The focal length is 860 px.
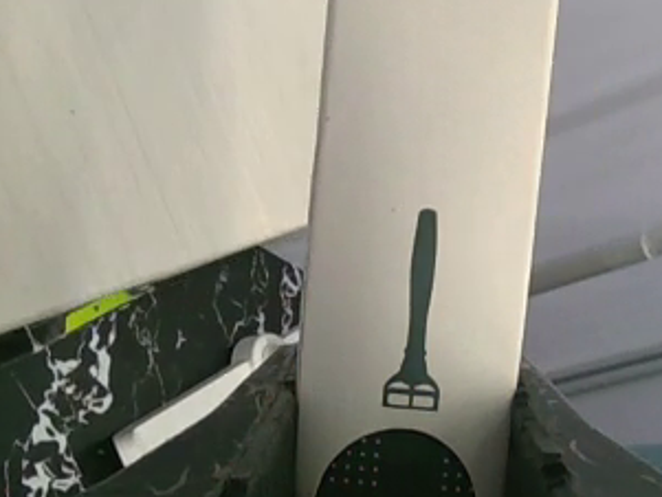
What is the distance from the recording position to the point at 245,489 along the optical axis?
8.7cm

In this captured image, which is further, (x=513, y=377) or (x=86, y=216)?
(x=86, y=216)

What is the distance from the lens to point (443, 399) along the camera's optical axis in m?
0.12

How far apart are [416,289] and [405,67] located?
3.1cm

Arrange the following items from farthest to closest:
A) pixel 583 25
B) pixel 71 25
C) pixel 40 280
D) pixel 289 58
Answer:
pixel 583 25 > pixel 289 58 > pixel 71 25 > pixel 40 280

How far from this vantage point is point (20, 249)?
0.739 ft

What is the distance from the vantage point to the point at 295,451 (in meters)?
0.12

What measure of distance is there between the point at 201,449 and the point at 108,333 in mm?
604

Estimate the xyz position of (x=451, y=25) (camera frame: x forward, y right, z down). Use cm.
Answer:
(11.8, 1.7, -3.1)

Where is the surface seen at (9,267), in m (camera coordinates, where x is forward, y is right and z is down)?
(0.221, -0.079, 0.005)

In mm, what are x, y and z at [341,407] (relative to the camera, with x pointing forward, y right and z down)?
(120, 2, 22)

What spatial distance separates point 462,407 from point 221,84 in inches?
8.50

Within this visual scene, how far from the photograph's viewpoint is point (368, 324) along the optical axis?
0.392 ft

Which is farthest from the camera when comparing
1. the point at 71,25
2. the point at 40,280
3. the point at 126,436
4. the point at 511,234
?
the point at 126,436

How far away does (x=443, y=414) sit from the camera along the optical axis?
11.8 cm

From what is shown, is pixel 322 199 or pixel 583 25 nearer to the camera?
pixel 322 199

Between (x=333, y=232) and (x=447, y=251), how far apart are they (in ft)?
0.05

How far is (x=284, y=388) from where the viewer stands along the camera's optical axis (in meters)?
0.12

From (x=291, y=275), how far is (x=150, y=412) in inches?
9.49

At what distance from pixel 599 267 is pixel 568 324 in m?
0.41

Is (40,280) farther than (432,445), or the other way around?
(40,280)

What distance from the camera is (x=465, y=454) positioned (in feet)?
0.39

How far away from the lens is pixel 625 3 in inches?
22.11
